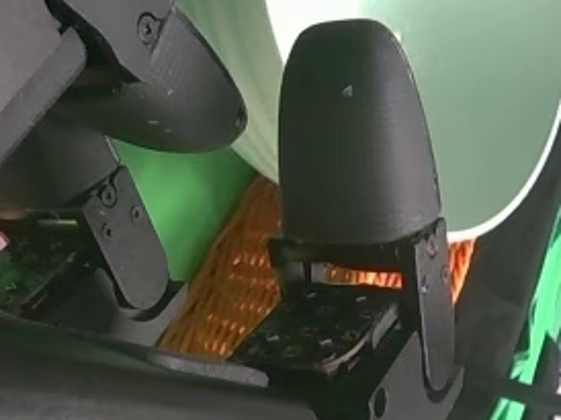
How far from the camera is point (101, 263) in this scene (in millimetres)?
120

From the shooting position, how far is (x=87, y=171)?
0.387 feet

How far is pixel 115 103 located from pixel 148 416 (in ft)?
0.164

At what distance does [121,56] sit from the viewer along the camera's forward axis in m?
0.088

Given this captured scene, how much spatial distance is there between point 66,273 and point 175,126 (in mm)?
30

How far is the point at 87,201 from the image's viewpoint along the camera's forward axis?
0.387 feet

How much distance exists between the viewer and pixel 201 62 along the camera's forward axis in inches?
4.00

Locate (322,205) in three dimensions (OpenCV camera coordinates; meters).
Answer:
(0.006, -0.001, 0.107)

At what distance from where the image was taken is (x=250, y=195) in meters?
0.408

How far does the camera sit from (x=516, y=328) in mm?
982

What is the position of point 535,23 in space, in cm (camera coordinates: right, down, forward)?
(13.1, -9.6, 40.3)

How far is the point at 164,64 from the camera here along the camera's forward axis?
95 millimetres

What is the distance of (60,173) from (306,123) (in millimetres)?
36

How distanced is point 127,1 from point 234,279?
0.950 ft

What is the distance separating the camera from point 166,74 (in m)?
0.096

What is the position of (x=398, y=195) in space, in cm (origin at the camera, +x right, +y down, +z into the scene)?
(1.5, -0.2, 10.2)

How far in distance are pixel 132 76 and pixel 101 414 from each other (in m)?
0.047
